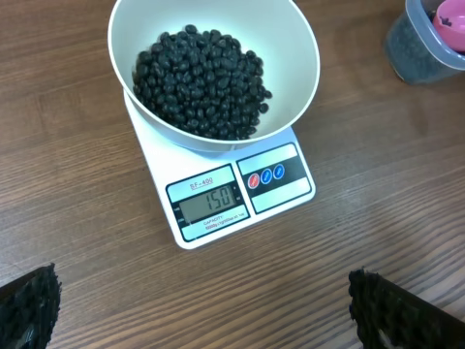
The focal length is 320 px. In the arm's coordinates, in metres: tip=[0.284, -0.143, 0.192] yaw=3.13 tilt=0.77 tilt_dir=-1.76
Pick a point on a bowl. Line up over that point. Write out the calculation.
Bowl: at (297, 59)
Spot straight below the gripper: (172, 276)
Gap right in the image ≈ 0.098 m
Gap up in the image ≈ 0.185 m
Image right, in the arm's axes = (cos(yaw), sin(yaw)) = (cos(3.13), sin(3.13)) = (-1.000, 0.012)
Image up, in the arm's axes = (-sin(yaw), cos(yaw)) = (-0.012, -1.000)
Move = gap right * image right + gap up * image up = 0.098 * (-1.000, 0.012) + 0.185 * (-0.012, -1.000) = (-0.100, -0.184) m
Target = tip + move = (0.284, -0.143) + (-0.100, -0.184) = (0.184, -0.327) m
Length of the move = sqrt((-0.100)^2 + (-0.184)^2) = 0.209 m
Lined up before the move (within 0.02 m)? 0.209 >= 0.02, so no
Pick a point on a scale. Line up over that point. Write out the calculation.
Scale: at (231, 194)
Spot straight below the gripper: (172, 276)
Gap right in the image ≈ 0.051 m
Gap up in the image ≈ 0.075 m
Image right, in the arm's axes = (cos(yaw), sin(yaw)) = (cos(3.13), sin(3.13)) = (-1.000, 0.012)
Image up, in the arm's axes = (-sin(yaw), cos(yaw)) = (-0.012, -1.000)
Move = gap right * image right + gap up * image up = 0.051 * (-1.000, 0.012) + 0.075 * (-0.012, -1.000) = (-0.052, -0.074) m
Target = tip + move = (0.284, -0.143) + (-0.052, -0.074) = (0.232, -0.217) m
Length of the move = sqrt((-0.052)^2 + (-0.074)^2) = 0.090 m
Lined up before the move (within 0.02 m)? 0.090 >= 0.02, so no
